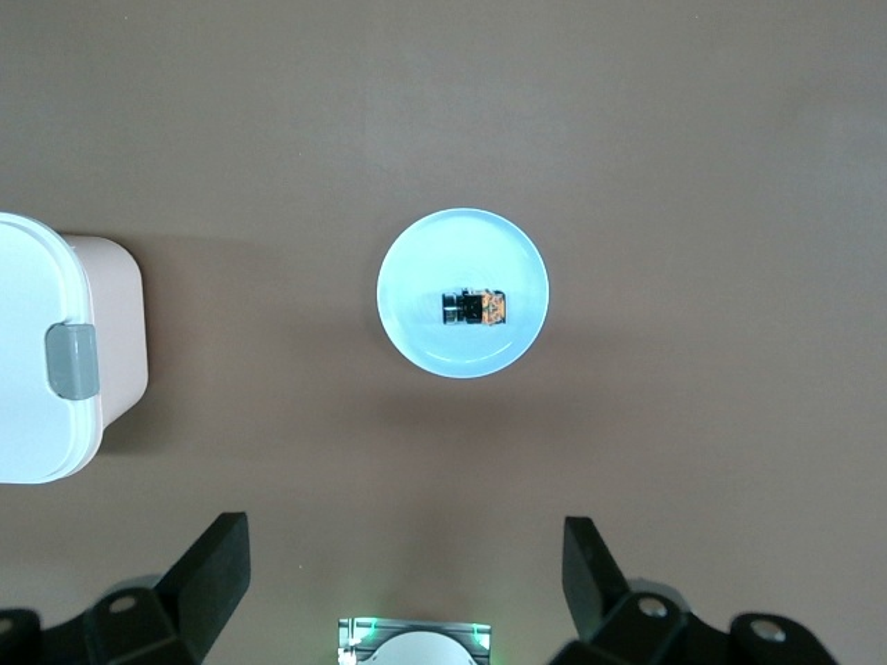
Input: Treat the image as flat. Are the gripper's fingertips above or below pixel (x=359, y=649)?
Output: above
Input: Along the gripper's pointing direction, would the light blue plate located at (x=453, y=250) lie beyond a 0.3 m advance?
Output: yep
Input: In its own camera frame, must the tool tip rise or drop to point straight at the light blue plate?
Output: up
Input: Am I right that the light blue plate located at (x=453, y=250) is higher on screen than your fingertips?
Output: yep
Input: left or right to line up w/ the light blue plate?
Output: right
